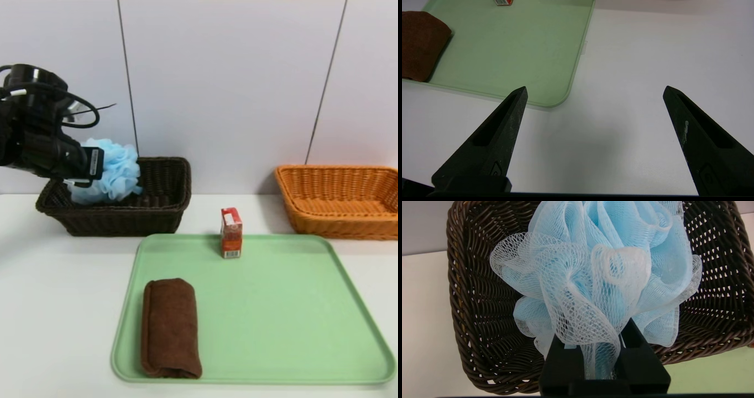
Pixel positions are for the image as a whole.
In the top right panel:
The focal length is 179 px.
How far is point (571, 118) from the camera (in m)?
0.263
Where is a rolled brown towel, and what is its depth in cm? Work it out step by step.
Location: (421, 44)
Edge pixels: (427, 12), (427, 81)
Apparent span = 81 - 12 = 69 px
Physical span: about 12.4 cm
Depth = focal length * physical span / apparent span = 179 * 12.4 / 69 = 32.2 cm
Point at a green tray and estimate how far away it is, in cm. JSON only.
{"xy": [517, 49], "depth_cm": 32.5}
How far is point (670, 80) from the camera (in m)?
0.268
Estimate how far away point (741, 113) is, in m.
0.237
